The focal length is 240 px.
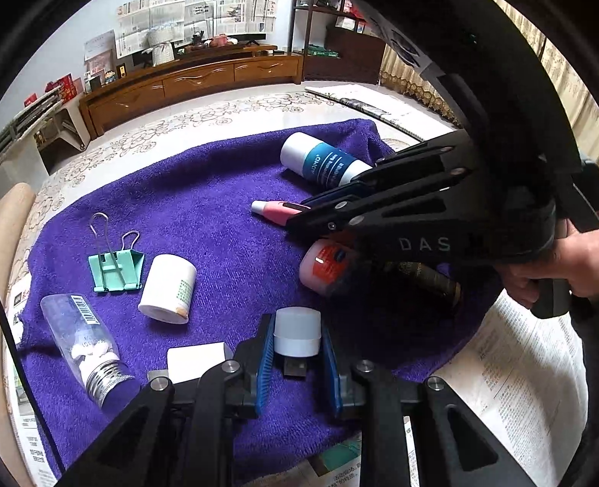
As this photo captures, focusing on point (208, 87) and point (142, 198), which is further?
point (208, 87)

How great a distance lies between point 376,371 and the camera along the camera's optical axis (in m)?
0.070

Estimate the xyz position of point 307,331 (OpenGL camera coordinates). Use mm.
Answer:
(4, -40, -103)

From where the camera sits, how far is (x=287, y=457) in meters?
0.078

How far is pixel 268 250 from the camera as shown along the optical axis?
0.507 ft

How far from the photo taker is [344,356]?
3.23 inches

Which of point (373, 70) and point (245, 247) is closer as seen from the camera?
point (245, 247)

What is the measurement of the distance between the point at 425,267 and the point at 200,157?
0.627 ft

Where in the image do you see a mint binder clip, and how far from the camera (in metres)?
(116, 264), 0.118 metres

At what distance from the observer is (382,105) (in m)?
0.397

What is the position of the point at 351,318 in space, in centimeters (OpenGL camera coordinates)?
(3.1, -4.3, -13.1)

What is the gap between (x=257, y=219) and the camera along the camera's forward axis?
0.559 ft

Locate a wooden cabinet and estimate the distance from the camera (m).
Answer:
(193, 84), 1.367 m

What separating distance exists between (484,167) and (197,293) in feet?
0.531

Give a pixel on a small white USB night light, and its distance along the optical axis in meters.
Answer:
[297, 333], 0.102 meters

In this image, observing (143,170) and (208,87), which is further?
(208,87)

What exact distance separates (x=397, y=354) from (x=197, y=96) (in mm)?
2015

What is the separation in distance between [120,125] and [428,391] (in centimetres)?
208.3

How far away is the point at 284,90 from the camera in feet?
5.317

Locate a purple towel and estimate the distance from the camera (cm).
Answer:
[208,195], 18.3 cm

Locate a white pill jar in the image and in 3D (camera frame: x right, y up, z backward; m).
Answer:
(170, 289), at (-0.066, -0.022, -0.105)

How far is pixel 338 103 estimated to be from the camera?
37.0cm
